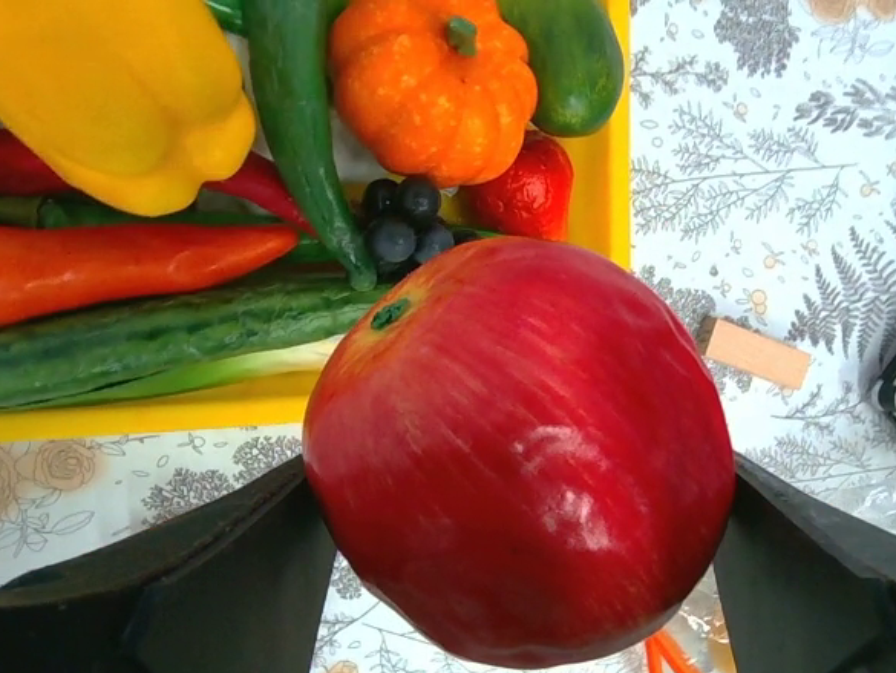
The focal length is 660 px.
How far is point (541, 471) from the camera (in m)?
0.099
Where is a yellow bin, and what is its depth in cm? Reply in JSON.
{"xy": [187, 411], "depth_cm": 28.5}
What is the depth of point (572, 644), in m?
0.107
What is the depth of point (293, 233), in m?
0.265
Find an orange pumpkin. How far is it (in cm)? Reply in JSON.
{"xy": [432, 85], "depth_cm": 23.3}
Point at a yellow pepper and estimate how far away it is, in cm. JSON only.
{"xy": [97, 94], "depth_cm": 18.0}
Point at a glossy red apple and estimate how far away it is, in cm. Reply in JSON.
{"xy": [515, 443], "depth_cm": 9.9}
